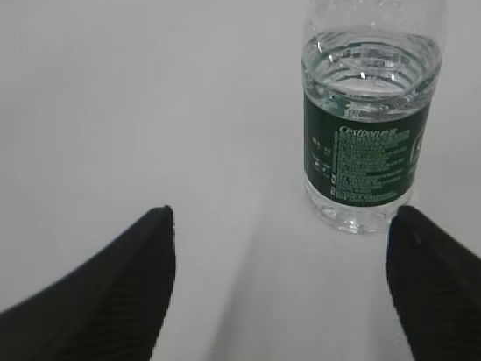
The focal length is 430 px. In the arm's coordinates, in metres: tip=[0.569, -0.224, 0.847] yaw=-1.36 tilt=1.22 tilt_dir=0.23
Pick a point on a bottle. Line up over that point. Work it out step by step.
Bottle: pixel (359, 172)
Where the gripper would land: (283, 347)
Error right in the image ≈ 0.036 m
Error up in the image ≈ 0.058 m
Image right, in the arm's axes = (cos(yaw), sin(yaw)) = (cos(-1.36), sin(-1.36)) = (0.209, -0.978)
Image up, in the arm's axes = (-sin(yaw), cos(yaw)) = (0.978, 0.209)
Move = error right × image right + error up × image up = 0.036 × (0.209, -0.978) + 0.058 × (0.978, 0.209) = (0.064, -0.023) m
New position = tip + move = (0.569, -0.224) + (0.064, -0.023) = (0.633, -0.247) m
Distance to move = √(0.064² + (-0.023)²) = 0.068 m
Already lined up (within 0.02 m)? 0.068 ≥ 0.02, so no
